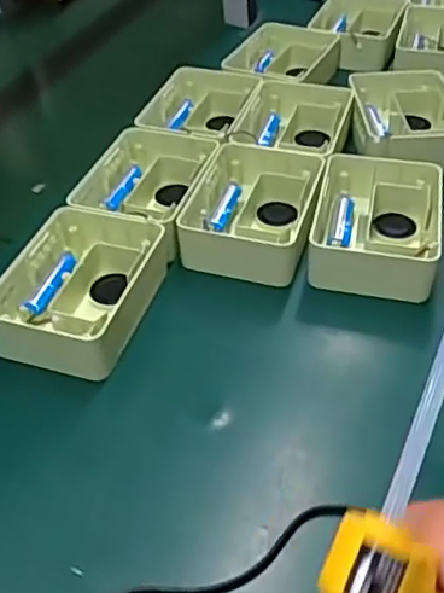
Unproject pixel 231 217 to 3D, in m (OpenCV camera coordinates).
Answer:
(0.008, -0.073, 0.641)

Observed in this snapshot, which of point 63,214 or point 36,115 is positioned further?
point 36,115

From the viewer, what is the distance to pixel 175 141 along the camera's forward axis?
698mm

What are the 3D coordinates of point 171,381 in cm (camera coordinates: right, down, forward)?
(-3.8, 6.4, 53.0)

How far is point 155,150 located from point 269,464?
35.9cm

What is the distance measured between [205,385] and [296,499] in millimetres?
114

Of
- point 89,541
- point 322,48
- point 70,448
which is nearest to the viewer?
point 89,541

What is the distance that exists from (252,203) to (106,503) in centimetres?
33.0

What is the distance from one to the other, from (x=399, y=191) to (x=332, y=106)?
161mm

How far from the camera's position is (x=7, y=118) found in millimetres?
1358

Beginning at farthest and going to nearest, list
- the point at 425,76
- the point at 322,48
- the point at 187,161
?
the point at 322,48 > the point at 425,76 > the point at 187,161

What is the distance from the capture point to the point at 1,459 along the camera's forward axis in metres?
0.480

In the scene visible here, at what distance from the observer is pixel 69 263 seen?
0.591 meters

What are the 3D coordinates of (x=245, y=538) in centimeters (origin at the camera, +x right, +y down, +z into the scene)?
(1.4, 14.9, 43.6)

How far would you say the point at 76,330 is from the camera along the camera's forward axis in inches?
20.30

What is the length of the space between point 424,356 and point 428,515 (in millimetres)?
288

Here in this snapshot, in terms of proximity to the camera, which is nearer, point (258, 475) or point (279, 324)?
point (258, 475)

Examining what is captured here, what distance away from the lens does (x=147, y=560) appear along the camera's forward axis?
430 millimetres

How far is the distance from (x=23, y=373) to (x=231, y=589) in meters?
0.231

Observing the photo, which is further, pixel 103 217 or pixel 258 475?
pixel 103 217

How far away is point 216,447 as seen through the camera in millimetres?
490

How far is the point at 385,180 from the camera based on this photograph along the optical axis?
658 millimetres

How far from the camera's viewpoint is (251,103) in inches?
29.57
